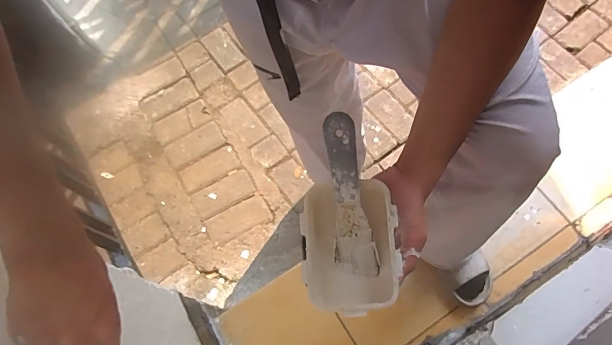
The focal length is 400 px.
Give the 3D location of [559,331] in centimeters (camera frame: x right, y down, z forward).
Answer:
(47.2, 29.5, 67.6)

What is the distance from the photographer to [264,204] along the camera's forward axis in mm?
1328

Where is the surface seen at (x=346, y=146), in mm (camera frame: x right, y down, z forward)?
(44, -26, 413)

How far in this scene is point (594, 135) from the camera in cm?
98.0

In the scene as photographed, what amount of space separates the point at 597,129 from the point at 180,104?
4.308 ft

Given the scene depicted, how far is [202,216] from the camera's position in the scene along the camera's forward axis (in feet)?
4.337

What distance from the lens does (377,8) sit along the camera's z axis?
1.657 feet

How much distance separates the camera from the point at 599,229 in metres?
0.857

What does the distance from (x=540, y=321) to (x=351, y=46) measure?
613 millimetres

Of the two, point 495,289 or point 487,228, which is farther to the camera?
point 495,289

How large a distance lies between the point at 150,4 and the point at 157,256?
1.050 meters

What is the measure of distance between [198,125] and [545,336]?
121.5cm

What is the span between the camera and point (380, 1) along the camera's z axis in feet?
1.641

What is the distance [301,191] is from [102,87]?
87.9 centimetres

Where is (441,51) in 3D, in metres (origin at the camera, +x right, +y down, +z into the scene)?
(0.153, -0.134, 0.439)

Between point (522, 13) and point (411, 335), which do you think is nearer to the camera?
point (522, 13)

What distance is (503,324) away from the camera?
71.3cm

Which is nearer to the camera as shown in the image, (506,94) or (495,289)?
(506,94)

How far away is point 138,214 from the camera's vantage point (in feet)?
4.475

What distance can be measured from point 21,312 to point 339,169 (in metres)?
0.302

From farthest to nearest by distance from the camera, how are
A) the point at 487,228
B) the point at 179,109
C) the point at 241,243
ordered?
the point at 179,109, the point at 241,243, the point at 487,228

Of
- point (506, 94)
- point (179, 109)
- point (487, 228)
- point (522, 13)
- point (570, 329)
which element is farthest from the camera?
point (179, 109)

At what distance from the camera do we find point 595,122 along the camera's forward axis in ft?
3.259
